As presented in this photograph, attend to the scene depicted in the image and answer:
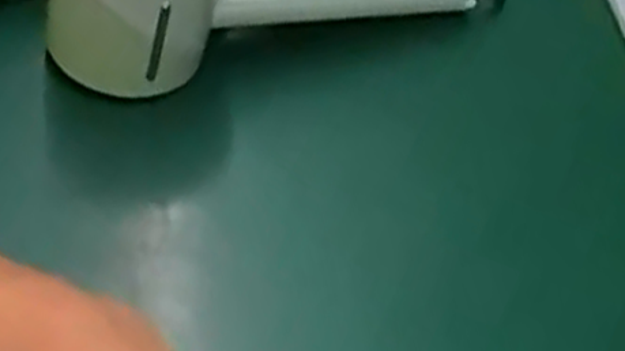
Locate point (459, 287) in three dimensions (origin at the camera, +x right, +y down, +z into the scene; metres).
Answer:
(0.064, 0.049, 0.473)

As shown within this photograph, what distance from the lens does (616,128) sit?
0.428 metres

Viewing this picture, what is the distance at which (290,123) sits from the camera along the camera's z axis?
1.411ft

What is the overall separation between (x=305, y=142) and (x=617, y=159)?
0.407ft

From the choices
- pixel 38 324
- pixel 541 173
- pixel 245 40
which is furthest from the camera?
pixel 541 173

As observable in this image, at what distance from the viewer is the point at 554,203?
468mm

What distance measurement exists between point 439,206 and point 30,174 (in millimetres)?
174

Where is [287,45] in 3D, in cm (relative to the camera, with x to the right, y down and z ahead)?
(-1.0, -5.1, 41.3)

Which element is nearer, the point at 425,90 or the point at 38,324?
the point at 38,324

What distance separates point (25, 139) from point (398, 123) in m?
0.157

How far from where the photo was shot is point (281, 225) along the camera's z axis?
0.451m

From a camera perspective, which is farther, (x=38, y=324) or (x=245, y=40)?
(x=245, y=40)

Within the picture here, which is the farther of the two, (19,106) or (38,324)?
(19,106)

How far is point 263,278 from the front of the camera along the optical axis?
46.2cm

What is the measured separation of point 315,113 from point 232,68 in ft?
0.130

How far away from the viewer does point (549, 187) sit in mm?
467

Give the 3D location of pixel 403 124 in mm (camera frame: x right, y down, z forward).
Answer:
(37, -21, 437)

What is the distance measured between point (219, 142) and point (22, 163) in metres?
0.087

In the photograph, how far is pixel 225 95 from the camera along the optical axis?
0.420 meters

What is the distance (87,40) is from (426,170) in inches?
5.99

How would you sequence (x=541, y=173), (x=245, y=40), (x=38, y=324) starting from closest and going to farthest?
(x=38, y=324)
(x=245, y=40)
(x=541, y=173)

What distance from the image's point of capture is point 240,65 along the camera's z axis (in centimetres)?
41.3

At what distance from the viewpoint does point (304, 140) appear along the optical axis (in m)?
0.434
